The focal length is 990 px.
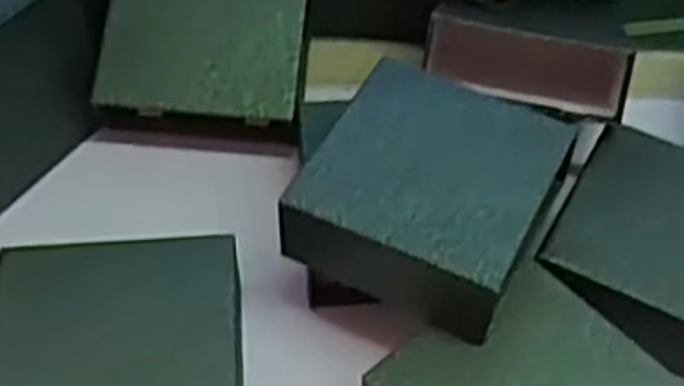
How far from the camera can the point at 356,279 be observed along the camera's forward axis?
394mm

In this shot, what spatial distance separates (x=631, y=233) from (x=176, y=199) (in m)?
0.209

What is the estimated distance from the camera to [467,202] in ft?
1.238

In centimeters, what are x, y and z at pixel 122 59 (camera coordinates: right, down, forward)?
(-10.0, -6.1, 46.7)

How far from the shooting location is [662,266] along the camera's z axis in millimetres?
403

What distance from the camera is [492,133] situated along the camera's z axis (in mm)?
402

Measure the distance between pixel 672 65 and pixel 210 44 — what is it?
0.249 m

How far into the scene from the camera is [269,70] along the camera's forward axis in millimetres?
465

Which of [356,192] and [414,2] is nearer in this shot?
[356,192]

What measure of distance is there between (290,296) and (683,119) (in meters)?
0.227

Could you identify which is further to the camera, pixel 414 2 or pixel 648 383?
pixel 414 2

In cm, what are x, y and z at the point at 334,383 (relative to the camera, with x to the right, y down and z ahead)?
(-0.3, 7.7, 40.7)

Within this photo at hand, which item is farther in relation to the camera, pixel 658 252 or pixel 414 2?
pixel 414 2

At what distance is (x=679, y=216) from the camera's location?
16.43 inches

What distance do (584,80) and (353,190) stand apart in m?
0.175

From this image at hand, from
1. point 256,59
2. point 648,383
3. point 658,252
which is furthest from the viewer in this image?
point 256,59

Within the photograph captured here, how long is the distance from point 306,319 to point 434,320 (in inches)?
2.65

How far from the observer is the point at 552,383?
0.371 metres

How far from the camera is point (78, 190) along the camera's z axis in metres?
0.476

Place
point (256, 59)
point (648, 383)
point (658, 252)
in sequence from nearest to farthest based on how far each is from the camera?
point (648, 383)
point (658, 252)
point (256, 59)

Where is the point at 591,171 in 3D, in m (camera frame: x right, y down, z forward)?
(0.112, -0.010, 0.439)

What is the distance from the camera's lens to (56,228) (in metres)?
0.461

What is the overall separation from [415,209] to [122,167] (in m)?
0.173
